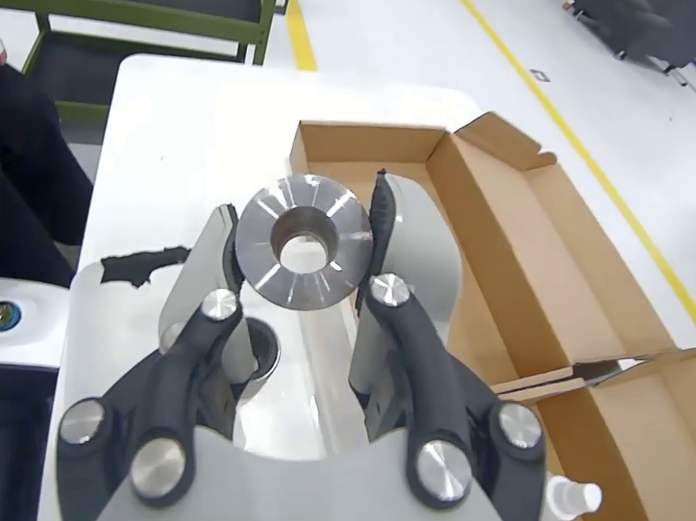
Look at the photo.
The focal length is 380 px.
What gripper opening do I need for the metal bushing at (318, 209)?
40 mm
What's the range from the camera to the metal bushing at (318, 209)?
114 mm
